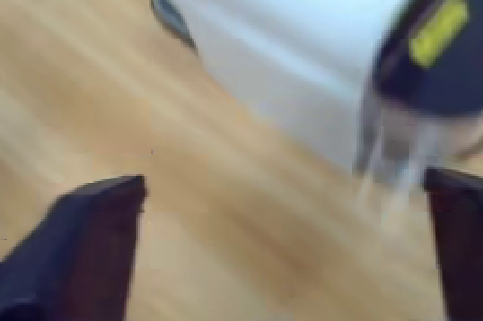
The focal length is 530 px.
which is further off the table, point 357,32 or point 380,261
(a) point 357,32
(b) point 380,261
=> (a)
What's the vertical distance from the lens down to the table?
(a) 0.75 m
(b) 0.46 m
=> (b)
